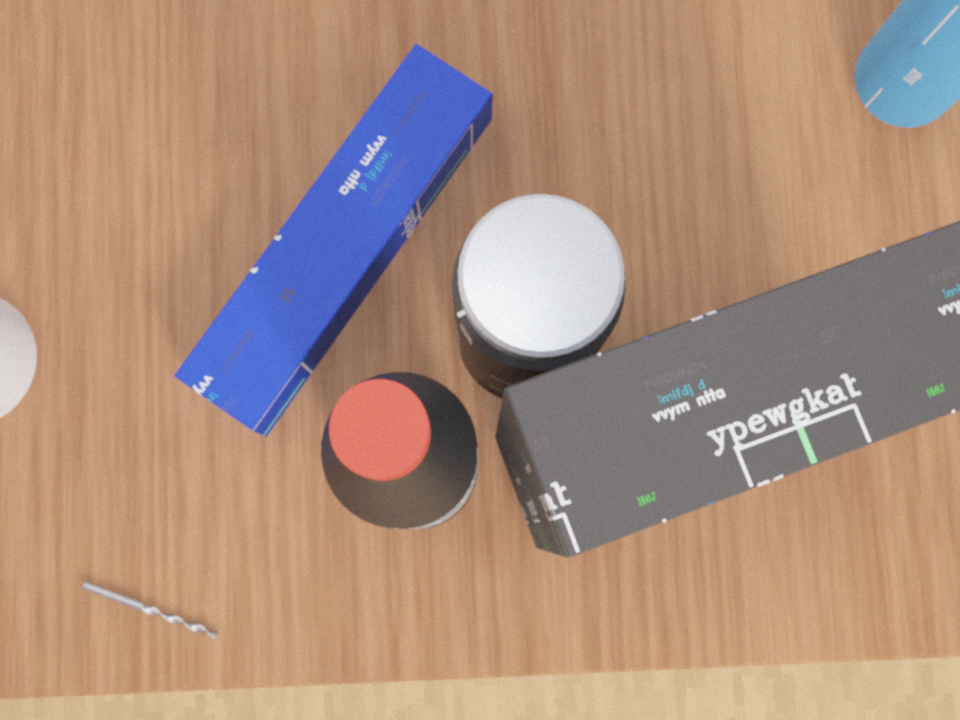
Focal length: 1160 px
what is distance of the box at (338,241) to the camera
Answer in m.
Answer: 0.558
Any idea how far the bottle at (397,447) is from the box at (338,241) (m)?
Answer: 0.227
Estimate the distance between the camera and the surface at (683,442). Answer in m.
Answer: 0.374
how far away is the surface at (334,268) from the camera in this shot
Answer in m.
Answer: 0.556
Please give distance of the surface at (406,231) from the surface at (635,619). Answer in m.
Answer: 0.223
The surface at (683,442) is how far from the surface at (282,25) (m)?
Answer: 0.357
